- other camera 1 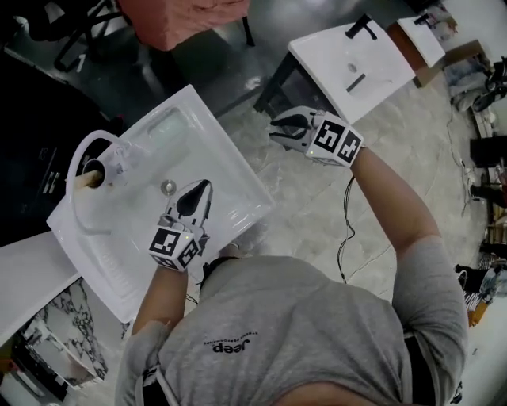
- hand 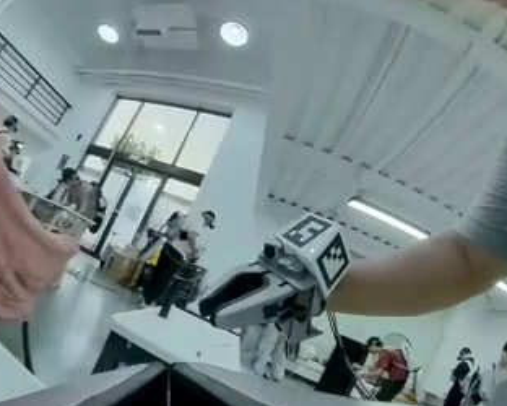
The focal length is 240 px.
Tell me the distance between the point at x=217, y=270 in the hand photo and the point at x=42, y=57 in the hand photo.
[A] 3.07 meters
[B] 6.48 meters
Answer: B
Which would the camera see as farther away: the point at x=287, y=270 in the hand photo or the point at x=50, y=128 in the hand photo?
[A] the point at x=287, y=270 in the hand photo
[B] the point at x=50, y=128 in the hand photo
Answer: B
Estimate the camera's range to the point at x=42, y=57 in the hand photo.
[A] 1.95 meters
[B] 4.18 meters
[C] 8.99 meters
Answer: B
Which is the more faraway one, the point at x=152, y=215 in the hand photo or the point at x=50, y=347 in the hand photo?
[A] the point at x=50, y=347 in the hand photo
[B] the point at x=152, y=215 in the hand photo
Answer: B
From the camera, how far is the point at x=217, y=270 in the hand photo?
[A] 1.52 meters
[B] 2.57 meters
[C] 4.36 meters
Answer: C
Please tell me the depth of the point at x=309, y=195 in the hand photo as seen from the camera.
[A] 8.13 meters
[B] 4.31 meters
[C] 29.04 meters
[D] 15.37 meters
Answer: B
